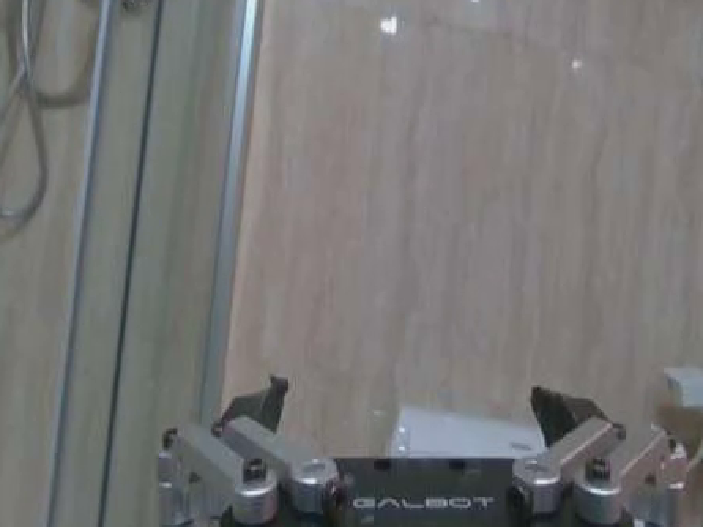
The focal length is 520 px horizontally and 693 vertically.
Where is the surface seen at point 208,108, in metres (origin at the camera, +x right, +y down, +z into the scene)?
(-0.277, -0.227, 1.014)

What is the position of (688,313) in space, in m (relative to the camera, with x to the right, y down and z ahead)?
(0.695, 0.078, 1.008)

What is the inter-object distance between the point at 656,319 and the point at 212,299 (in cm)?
91.2

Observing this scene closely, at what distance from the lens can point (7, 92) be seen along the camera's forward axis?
1.059 m

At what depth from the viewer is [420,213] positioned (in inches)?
41.40

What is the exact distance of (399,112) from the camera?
1064mm

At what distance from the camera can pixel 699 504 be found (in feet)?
3.278

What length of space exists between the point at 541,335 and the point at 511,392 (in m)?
0.106

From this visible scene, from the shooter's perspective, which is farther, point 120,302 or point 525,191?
point 525,191

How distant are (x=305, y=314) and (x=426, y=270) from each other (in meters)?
0.258

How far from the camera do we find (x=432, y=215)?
1.049 meters

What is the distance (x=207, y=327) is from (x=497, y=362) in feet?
1.934

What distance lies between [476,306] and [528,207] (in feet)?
0.620

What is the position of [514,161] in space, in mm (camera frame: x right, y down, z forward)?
(338, -158, 1040)

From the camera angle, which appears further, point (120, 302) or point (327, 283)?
point (327, 283)

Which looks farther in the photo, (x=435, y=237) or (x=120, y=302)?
(x=435, y=237)

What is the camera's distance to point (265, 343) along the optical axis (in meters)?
1.074

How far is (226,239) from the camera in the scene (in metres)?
1.066

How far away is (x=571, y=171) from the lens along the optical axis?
3.382 feet

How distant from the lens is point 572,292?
1.023 m

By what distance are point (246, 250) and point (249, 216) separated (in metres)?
0.052
